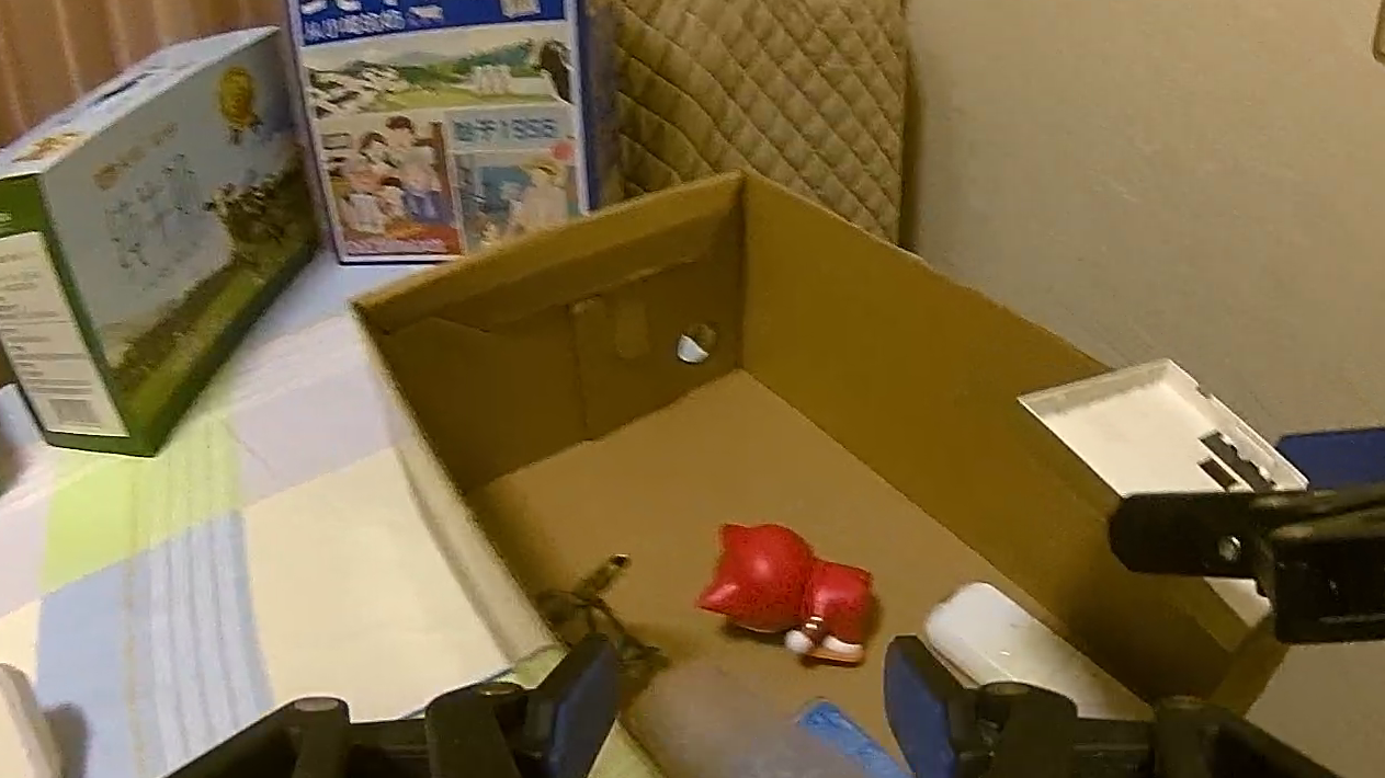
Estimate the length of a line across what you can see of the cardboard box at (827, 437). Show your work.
Physical size ≈ 20.6 cm
Edges: (765, 697), (876, 238)
Size in pixels = √((876 − 765)² + (697 − 238)²) = 472 px
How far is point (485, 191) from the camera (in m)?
0.543
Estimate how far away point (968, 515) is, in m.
0.379
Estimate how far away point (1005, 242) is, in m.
0.860
